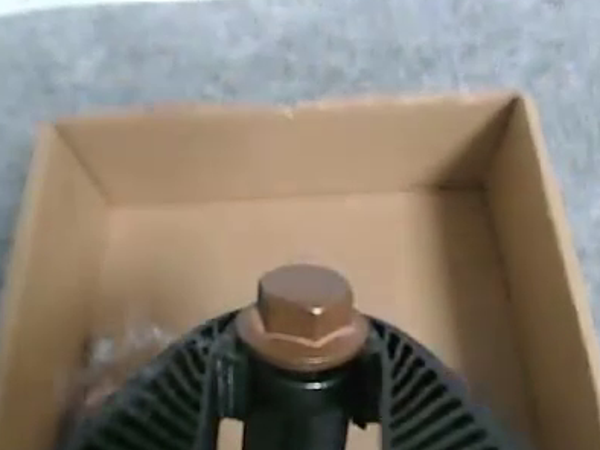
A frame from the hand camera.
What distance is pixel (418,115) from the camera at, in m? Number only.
0.230

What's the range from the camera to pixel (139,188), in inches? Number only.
10.1

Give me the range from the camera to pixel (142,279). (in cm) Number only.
25.0

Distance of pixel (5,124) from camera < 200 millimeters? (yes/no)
No

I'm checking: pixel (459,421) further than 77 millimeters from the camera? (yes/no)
Yes

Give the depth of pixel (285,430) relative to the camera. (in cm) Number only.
11.5

